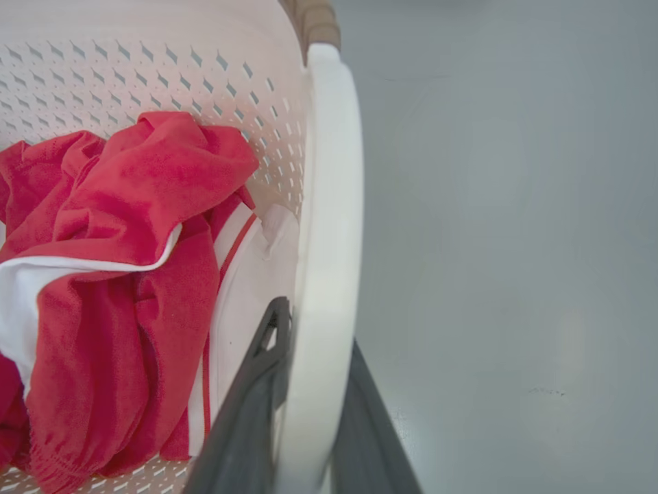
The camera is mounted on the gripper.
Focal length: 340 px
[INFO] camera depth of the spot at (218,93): 7 inches
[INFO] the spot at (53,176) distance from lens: 8 inches
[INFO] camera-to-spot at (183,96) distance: 7 inches
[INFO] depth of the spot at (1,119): 7 inches
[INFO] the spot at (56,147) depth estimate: 7 inches
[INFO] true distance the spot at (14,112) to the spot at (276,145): 6 inches
